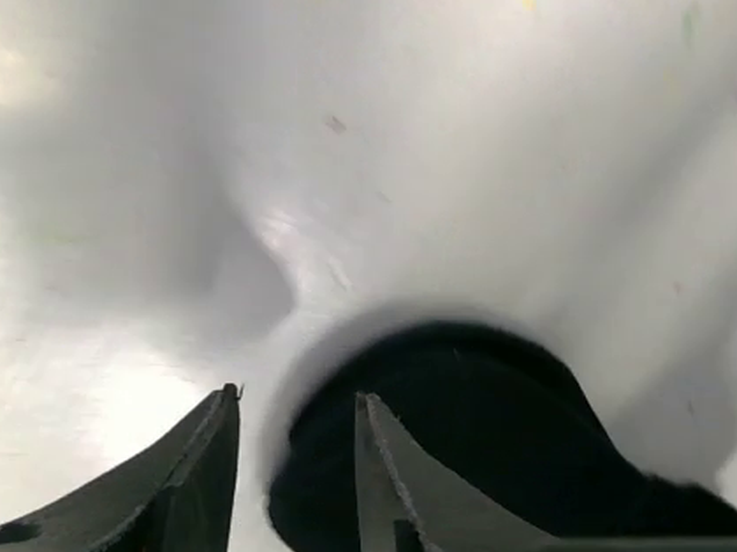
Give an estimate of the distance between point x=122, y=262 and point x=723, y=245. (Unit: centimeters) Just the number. 18.4
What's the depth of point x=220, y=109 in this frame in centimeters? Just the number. 16.2
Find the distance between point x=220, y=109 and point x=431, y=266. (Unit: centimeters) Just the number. 7.1
